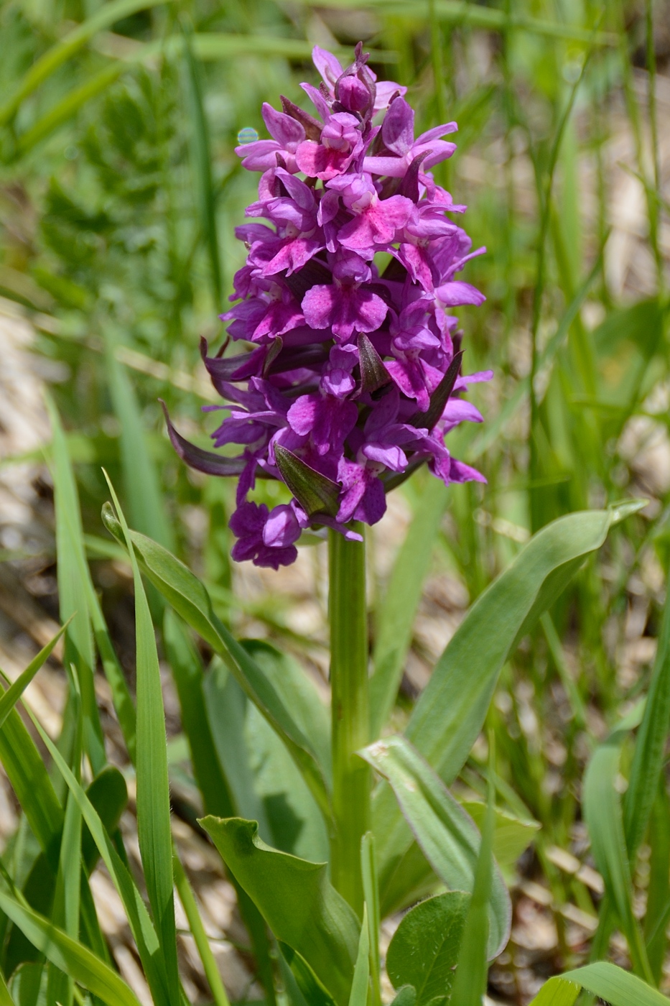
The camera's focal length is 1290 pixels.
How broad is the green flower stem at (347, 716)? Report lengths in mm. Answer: ~6 mm.
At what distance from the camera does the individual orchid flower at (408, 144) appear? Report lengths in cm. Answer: ~18.8 cm.
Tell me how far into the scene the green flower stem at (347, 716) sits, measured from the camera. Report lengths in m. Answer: ~0.208 m.
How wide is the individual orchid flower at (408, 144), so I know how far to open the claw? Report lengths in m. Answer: ~0.014 m.
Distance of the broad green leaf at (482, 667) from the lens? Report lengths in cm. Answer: ~21.4 cm.
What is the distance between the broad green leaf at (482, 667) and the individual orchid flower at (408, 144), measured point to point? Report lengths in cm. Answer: ~8.5 cm.
